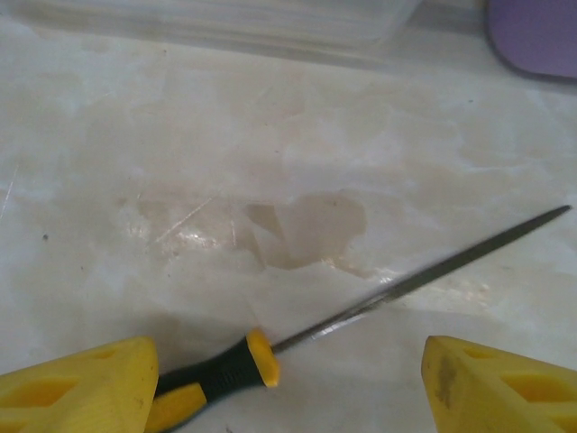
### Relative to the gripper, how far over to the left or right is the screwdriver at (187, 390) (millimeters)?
Left 30 millimeters.

